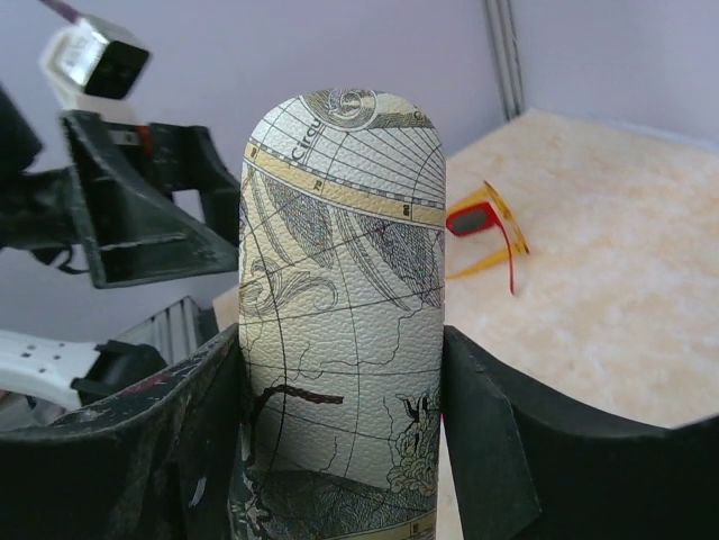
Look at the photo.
Q1. Give me the direct distance from the grey map-printed oblong case near (343, 225) to the spot at (510, 448). Give it in cm.
A1. 6.3

Q2. Which is closer to where the photo was taken from, the spot at (378, 213) or the spot at (201, 320)?
A2. spot at (378, 213)

Q3. I'd like the distance from the camera to the spot at (60, 86). Give it in cm.
A3. 27.2

Q4. The spot at (579, 35) to the spot at (434, 295), how far? Give it in cm.
A4. 74.0

